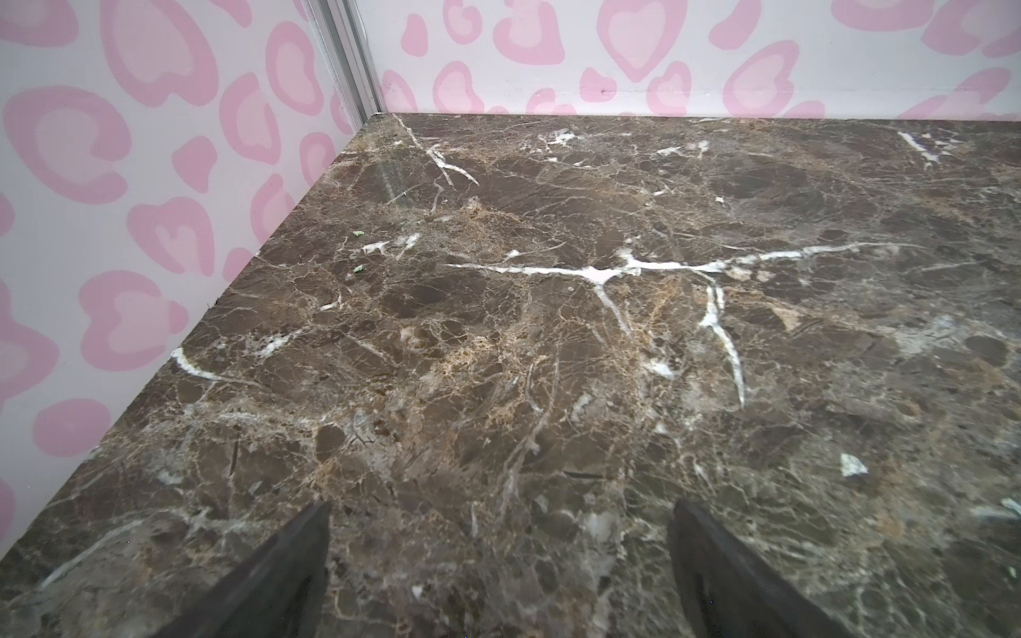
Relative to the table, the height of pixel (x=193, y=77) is 0.093 m.
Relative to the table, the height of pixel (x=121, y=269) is 0.035 m.
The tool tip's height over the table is 0.065 m.
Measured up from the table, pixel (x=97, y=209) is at 0.065 m.
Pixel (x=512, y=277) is 0.000 m above the table.
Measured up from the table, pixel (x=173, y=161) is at 0.062 m.
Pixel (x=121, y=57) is 0.117 m above the table.
